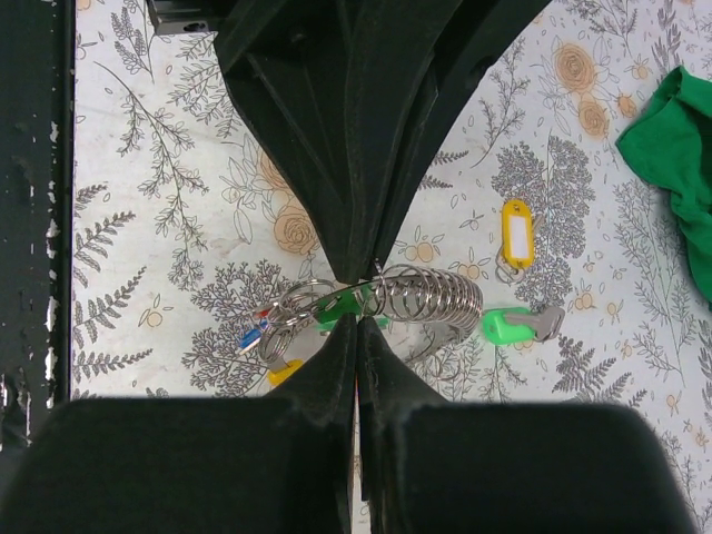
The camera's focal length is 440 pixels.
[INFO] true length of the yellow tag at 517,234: 4.8 cm.
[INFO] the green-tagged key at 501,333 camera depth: 27.2 cm.
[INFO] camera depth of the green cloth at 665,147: 33.3 cm.
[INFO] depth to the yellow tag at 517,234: 29.2 cm.
